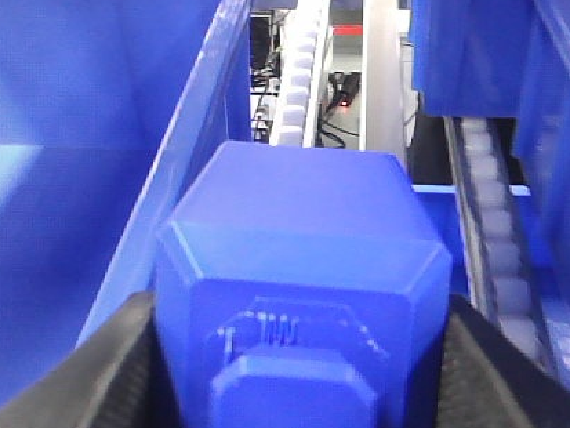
Please tell me the depth of the point at (149, 203) as seen from the camera. (Unit: cm) Use a full sentence. The depth of the point at (149, 203) is 29.4 centimetres.
How much more remote from the camera is the point at (29, 206) than the point at (238, 314) (cm)? Use a full sentence. The range offset of the point at (29, 206) beyond the point at (238, 314) is 46.1 centimetres.
What is the depth value of the point at (118, 203) (cm)? Use a full sentence. The camera sees the point at (118, 203) at a depth of 55.3 centimetres.
Now find how far the point at (29, 206) is from the point at (53, 184). (Unit: cm) Use a full sentence. The distance of the point at (53, 184) from the point at (29, 206) is about 3.0 centimetres.
I want to know how far the point at (238, 314) is from the point at (118, 203). (Unit: cm) Use a full sentence. In the real scene, the point at (238, 314) and the point at (118, 203) are separated by 47.7 centimetres, point to point.
What distance is the point at (523, 361) from the camera at (cm)? Use a full sentence. The camera sees the point at (523, 361) at a depth of 9.4 centimetres.
